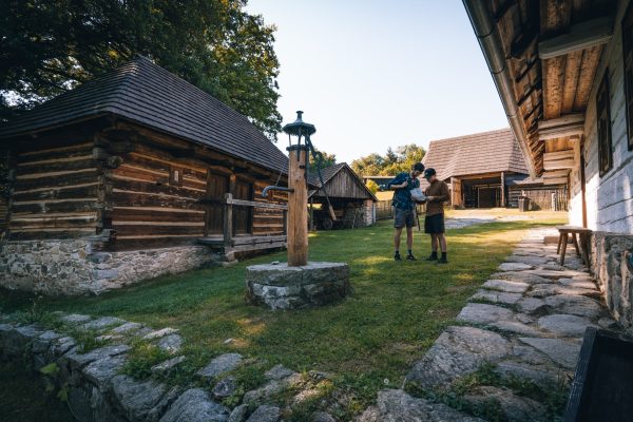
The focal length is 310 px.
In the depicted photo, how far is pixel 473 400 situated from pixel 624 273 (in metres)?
1.65

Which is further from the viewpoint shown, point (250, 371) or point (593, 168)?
point (593, 168)

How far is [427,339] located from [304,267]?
1.81 metres

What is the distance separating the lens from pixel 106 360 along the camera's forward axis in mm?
3006

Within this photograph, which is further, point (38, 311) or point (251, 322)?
point (38, 311)

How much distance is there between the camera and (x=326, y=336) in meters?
2.90

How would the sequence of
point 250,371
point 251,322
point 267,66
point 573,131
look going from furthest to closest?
point 267,66 > point 573,131 > point 251,322 > point 250,371

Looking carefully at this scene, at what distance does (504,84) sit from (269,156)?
915cm

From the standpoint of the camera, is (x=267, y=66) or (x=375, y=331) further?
(x=267, y=66)

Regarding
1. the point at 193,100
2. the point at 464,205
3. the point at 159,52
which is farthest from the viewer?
the point at 464,205

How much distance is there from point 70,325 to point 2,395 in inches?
34.7

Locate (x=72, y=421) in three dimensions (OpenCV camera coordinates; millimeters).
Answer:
(-2484, 2140, 3178)

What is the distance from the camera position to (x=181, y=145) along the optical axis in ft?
25.1

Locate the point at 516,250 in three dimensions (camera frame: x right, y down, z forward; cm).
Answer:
(465, 92, 726)

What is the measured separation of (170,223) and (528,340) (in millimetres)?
7572

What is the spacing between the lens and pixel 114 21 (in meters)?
10.9

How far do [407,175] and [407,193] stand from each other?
36 cm

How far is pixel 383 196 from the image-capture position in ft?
114

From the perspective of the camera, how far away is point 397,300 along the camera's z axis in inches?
148

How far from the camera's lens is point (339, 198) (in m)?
22.4

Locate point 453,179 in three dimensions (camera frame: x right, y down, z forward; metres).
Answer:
(10.24, -2.33, 23.42)

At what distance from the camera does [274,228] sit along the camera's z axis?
493 inches

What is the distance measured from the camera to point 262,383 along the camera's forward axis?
87.2 inches
